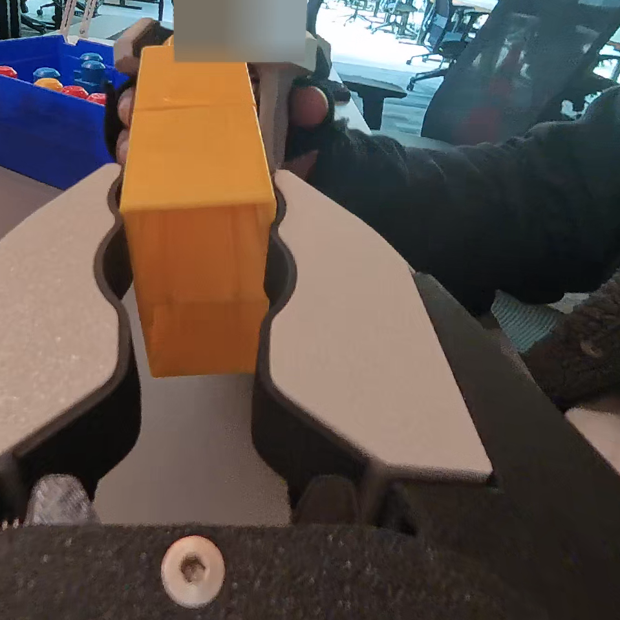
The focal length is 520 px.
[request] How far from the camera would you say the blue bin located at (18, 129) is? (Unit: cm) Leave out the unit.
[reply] 43.2
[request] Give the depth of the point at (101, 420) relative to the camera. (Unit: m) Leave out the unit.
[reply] 0.069
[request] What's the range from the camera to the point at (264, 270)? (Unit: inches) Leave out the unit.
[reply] 4.5
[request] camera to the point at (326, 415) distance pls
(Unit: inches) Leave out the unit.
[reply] 2.9
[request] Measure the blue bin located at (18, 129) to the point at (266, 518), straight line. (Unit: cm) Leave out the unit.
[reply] 40.3
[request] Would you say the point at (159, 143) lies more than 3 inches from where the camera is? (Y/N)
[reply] Y
